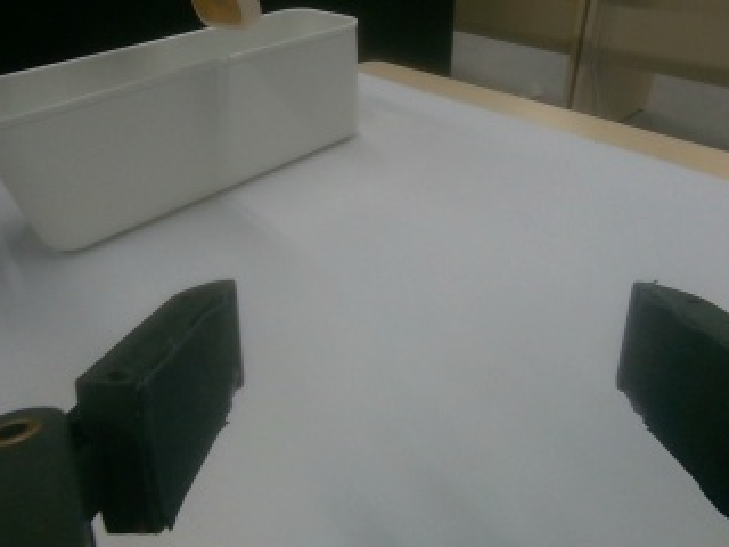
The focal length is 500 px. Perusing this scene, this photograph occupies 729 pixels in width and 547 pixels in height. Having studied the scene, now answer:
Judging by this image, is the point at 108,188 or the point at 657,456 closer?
the point at 657,456

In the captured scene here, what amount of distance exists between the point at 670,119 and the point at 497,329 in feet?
7.422

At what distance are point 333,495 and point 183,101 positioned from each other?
266 millimetres

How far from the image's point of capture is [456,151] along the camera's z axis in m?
0.412

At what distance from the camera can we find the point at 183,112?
33.5cm

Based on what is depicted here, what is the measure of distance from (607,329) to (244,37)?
1.227 feet

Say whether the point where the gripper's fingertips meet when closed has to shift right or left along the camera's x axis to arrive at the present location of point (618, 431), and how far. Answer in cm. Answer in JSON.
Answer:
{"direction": "right", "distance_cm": 9.3}

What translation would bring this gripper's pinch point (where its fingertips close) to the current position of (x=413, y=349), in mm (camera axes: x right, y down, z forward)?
(11, 32, 135)

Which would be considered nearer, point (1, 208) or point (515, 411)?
point (515, 411)

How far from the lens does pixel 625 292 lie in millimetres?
266

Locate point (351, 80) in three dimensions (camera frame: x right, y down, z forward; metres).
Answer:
(-0.010, -0.160, 0.413)

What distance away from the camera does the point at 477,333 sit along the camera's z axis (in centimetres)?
25.1

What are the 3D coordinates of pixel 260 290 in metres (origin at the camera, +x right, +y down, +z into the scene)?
(-0.060, 0.010, 0.292)

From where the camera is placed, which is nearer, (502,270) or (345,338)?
(345,338)

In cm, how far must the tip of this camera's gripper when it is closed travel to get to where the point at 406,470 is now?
11.2

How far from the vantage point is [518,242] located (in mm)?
308

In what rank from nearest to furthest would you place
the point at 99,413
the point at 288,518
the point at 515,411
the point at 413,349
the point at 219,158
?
1. the point at 99,413
2. the point at 288,518
3. the point at 515,411
4. the point at 413,349
5. the point at 219,158

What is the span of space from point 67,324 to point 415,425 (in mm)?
203

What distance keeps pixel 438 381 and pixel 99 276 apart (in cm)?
22.2

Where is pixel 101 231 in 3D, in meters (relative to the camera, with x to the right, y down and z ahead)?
(-0.175, -0.028, 0.337)

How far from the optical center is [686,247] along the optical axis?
0.949 feet

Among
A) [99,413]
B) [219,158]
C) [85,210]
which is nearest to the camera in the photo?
[99,413]

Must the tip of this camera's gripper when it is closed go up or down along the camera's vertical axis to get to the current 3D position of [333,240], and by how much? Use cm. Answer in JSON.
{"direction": "up", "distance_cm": 2.8}

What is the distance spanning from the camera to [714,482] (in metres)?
0.076

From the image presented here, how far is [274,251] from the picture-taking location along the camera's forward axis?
12.66 inches

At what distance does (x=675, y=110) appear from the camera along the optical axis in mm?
2091

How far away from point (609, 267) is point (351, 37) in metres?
0.264
